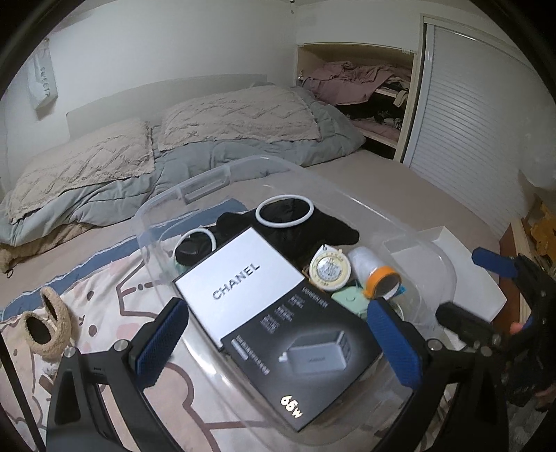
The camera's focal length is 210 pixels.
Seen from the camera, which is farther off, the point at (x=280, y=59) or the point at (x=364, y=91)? The point at (x=280, y=59)
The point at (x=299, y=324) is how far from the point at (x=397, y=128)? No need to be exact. 119cm
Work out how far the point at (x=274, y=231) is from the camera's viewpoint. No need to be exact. 27cm
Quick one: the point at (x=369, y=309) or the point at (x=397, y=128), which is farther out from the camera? The point at (x=397, y=128)
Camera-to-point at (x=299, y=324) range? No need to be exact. 16cm
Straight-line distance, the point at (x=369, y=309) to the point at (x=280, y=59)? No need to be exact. 147cm
